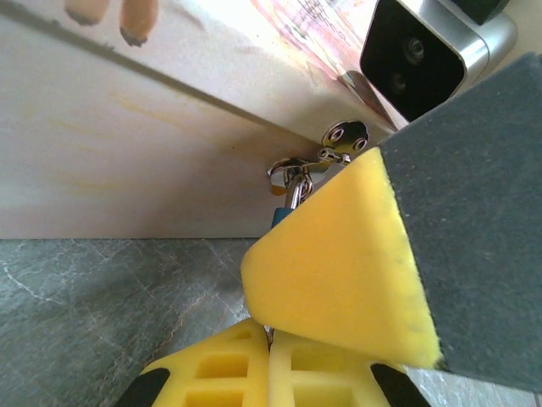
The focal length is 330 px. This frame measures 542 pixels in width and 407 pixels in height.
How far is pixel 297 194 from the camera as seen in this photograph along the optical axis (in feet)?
0.315

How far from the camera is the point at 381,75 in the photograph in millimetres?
132

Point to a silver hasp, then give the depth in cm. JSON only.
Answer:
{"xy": [293, 174], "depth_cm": 10.2}

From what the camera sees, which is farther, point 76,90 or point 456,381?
point 456,381

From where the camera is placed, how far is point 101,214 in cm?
9.7

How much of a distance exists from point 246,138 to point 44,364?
77mm

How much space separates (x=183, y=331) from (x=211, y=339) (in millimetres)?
44

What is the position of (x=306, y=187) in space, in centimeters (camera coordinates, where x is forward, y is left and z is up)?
(9.9, -1.2, 0.5)

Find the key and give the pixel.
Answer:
(268, 331)

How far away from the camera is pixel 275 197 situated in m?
0.128

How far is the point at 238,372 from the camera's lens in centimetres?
7.3

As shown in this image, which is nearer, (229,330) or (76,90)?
(76,90)

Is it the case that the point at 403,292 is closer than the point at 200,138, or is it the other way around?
the point at 403,292

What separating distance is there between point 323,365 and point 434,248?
0.126ft

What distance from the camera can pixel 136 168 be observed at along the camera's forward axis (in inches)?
3.28

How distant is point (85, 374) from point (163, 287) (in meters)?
0.037

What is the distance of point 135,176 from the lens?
8.6cm

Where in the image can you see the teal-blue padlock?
(279, 219)

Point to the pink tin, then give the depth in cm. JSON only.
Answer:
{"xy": [127, 144], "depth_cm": 7.5}

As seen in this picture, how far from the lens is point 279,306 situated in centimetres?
6.3

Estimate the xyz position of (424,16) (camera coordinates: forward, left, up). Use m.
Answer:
(0.104, -0.050, 0.059)
